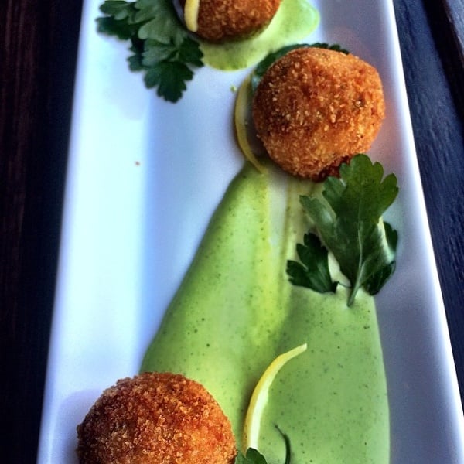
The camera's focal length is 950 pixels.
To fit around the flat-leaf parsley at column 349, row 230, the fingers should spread 3.0 centimeters.
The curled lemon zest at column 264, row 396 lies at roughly 28.8 centimeters from the camera.
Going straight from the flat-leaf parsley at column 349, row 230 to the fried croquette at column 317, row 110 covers 3.9 centimeters.
